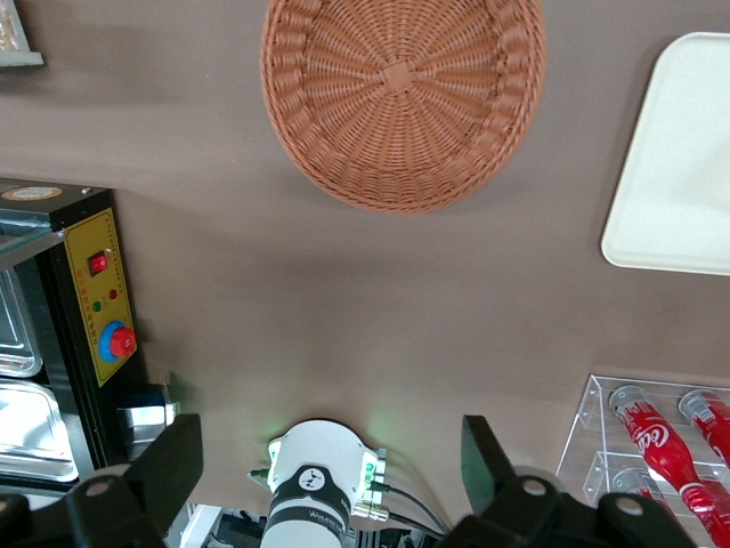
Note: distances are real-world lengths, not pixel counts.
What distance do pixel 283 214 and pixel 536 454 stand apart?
0.566 m

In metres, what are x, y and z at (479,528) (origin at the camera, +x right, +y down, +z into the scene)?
(0.022, 0.048, 0.085)

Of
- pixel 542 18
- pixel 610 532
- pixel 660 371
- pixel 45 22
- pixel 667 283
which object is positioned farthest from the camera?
pixel 660 371

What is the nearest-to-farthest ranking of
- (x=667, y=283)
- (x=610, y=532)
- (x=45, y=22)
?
(x=610, y=532) → (x=45, y=22) → (x=667, y=283)

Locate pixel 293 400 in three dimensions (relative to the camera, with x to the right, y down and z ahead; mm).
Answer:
(-123, 199, 732)

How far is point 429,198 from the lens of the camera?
0.515m

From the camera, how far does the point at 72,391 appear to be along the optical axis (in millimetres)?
590

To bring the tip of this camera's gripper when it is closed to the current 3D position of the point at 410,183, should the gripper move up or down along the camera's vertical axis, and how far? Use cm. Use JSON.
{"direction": "up", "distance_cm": 16.9}

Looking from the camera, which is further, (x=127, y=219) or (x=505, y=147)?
(x=127, y=219)

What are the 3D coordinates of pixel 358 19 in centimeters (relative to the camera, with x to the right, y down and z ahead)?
(-1.0, -28.0, 47.4)

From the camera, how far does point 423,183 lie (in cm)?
52.8

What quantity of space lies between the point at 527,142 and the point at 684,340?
370 millimetres

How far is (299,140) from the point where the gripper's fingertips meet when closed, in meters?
0.406

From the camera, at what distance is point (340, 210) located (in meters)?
0.581

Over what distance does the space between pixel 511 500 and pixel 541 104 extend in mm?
502

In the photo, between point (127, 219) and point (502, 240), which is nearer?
point (502, 240)

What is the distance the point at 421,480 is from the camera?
0.784 metres

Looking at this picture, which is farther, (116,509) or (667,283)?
(667,283)

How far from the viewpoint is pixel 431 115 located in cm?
51.0

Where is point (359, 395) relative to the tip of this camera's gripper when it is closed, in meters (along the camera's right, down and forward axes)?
(-0.001, 0.134, 0.551)

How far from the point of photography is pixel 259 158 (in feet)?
1.840

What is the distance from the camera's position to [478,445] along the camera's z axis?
126mm

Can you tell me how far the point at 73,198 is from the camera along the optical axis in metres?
0.540

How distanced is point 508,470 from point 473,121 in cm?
46.4

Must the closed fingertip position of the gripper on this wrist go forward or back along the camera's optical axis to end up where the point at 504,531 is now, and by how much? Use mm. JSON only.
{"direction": "back", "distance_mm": 79}

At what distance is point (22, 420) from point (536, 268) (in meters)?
0.783

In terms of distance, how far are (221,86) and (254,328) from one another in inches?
13.37
